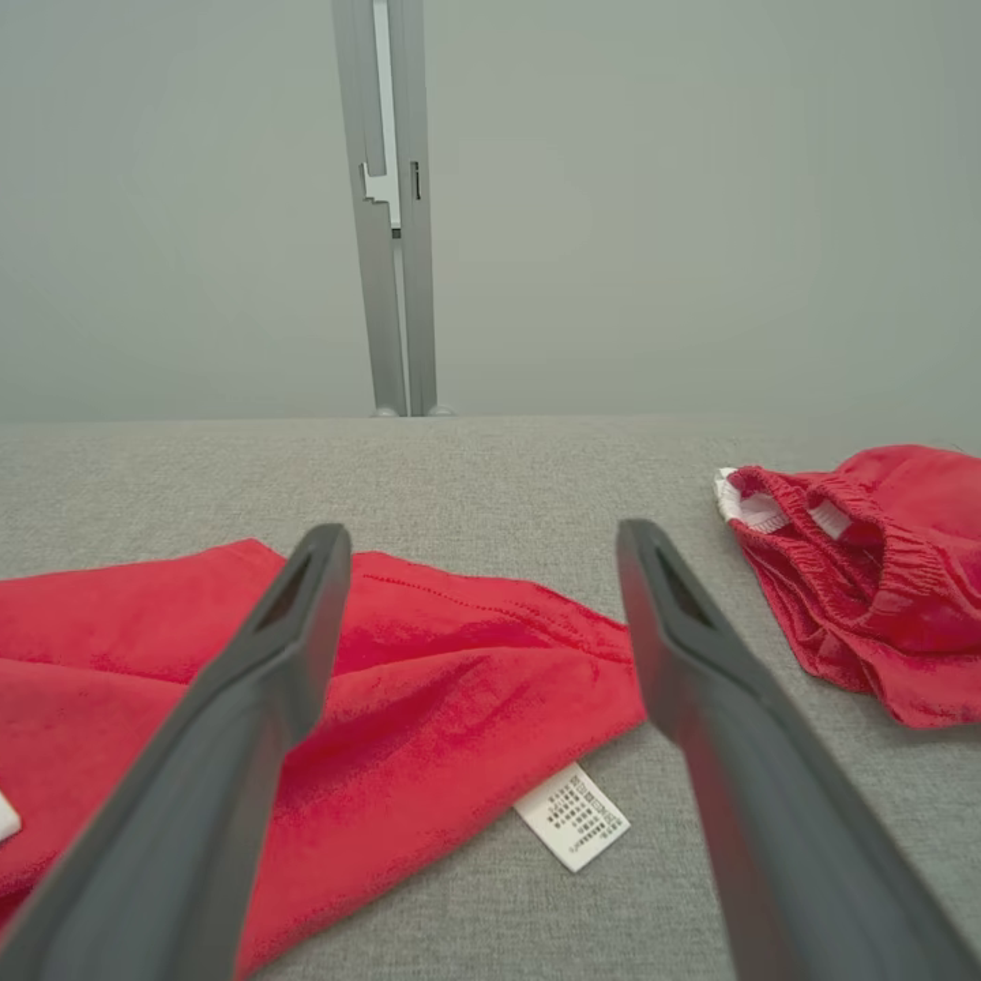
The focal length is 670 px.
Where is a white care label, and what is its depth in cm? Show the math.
Position in the image: (577, 822)
Endpoints: (543, 841), (599, 791)
Apparent size = sqrt((599 - 543)^2 + (841 - 791)^2) = 75 px
True size: about 2.4 cm
Depth = focal length * true size / apparent size = 670 * 2.4 / 75 = 21.4 cm
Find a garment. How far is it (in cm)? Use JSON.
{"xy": [953, 604], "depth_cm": 23.7}
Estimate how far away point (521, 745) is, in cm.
22.4
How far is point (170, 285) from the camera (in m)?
0.728
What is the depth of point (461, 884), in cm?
20.0
